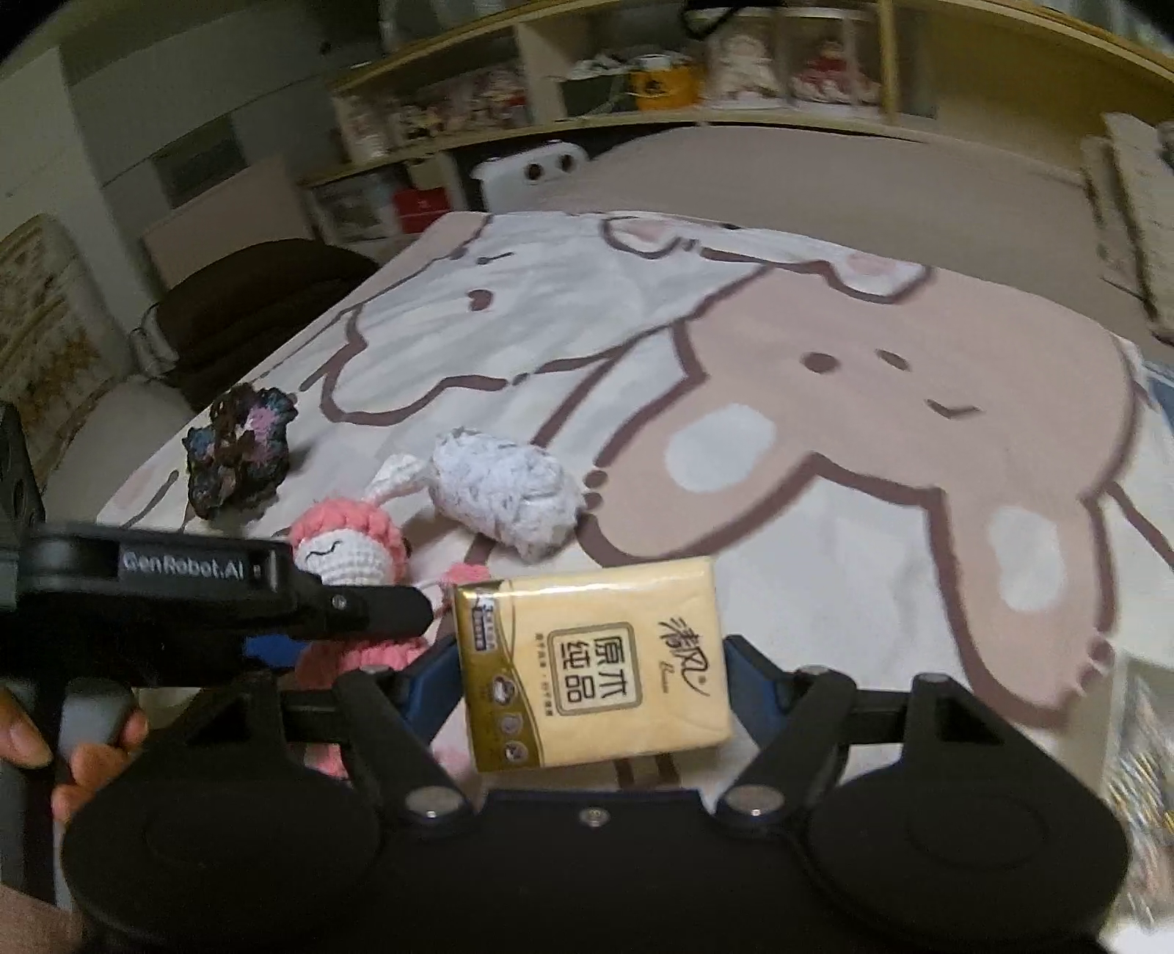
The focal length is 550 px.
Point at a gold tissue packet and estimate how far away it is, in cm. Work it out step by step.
Pixel: (601, 664)
Edge pixels: (463, 680), (722, 651)
Span in pixels = sqrt((722 - 463)^2 + (680 - 651)^2) = 261 px
True span ≈ 6.1 cm
Depth = focal length * true span / span in pixels = 550 * 6.1 / 261 = 12.9 cm
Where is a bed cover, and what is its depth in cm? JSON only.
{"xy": [910, 488], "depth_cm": 23.1}
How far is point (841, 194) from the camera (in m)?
0.502
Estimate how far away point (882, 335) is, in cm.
30.9
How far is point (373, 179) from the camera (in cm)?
128.4
